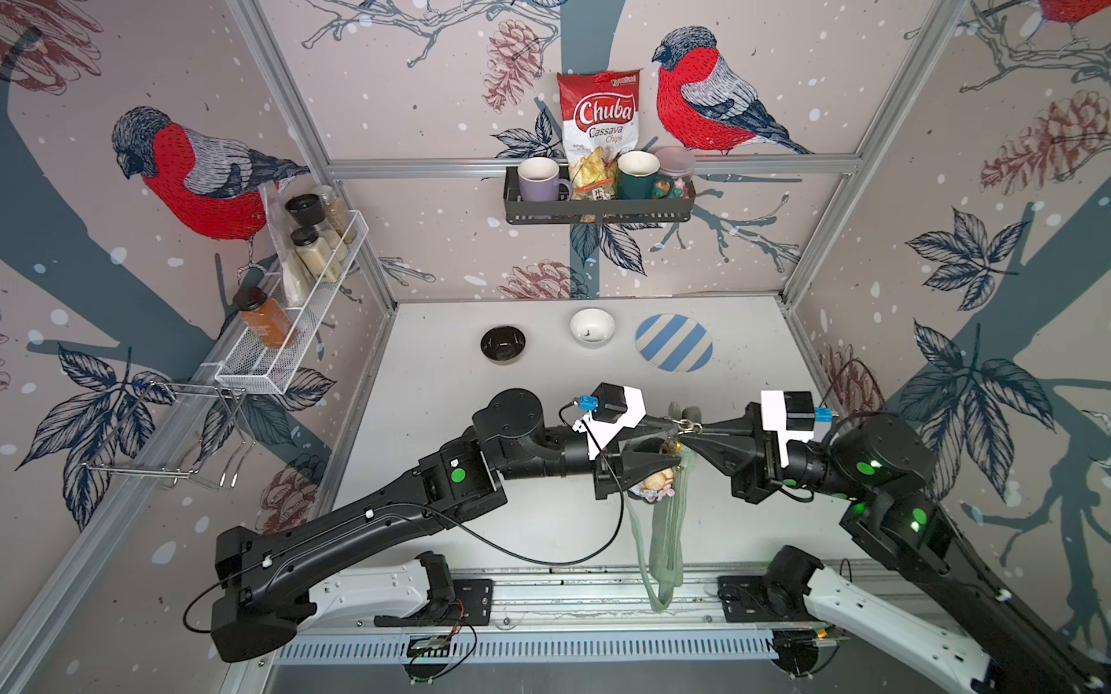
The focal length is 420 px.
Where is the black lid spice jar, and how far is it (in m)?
(307, 211), 0.784 m
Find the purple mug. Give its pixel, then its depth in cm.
(539, 181), 82.1 cm
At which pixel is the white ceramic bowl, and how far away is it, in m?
(592, 328), 1.137 m
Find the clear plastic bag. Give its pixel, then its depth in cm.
(297, 287), 71.7 cm
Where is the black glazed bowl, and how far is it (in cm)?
(503, 345), 108.3 cm
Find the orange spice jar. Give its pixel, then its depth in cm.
(270, 324), 68.2 cm
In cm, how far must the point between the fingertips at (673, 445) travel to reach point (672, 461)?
2.7
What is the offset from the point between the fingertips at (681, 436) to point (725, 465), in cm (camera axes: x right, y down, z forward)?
5.3, 3.4, 0.1
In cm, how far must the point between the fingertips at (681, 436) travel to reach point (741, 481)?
8.3
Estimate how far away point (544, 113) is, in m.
0.900
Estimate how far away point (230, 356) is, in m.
0.657
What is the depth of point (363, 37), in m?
0.776
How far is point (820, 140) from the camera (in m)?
0.929
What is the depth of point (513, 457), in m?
0.437
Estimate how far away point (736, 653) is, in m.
0.702
